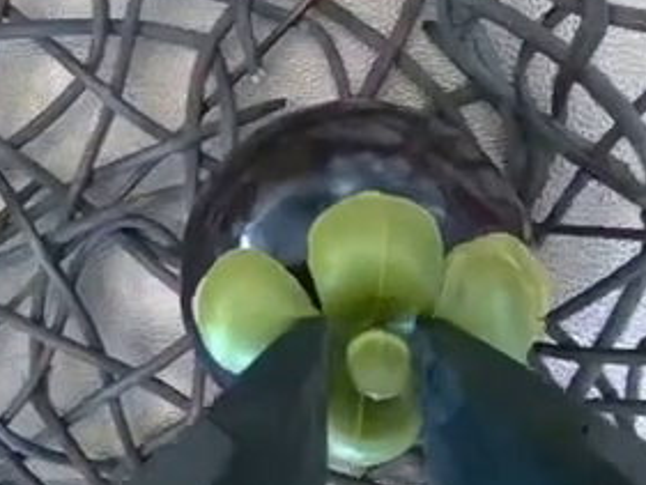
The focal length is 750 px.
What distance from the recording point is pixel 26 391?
18.8 cm

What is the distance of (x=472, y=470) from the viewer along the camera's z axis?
0.09 m

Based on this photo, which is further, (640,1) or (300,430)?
(640,1)

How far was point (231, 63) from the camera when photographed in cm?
17.1

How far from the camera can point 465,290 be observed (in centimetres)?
10.5

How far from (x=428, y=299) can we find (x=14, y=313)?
0.405 ft

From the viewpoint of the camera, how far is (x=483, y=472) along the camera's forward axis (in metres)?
0.08

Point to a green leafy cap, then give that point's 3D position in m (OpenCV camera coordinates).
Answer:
[371, 288], at (0.007, 0.006, 0.103)

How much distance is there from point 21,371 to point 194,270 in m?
0.09

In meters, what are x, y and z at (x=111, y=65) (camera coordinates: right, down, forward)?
(-0.050, -0.042, 0.174)

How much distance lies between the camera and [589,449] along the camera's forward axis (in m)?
0.07

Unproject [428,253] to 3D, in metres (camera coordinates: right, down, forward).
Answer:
(0.015, 0.002, 0.105)

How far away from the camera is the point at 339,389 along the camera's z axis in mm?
103

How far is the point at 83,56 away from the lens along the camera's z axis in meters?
0.17

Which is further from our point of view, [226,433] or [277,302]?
[277,302]

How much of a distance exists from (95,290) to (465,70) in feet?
0.34
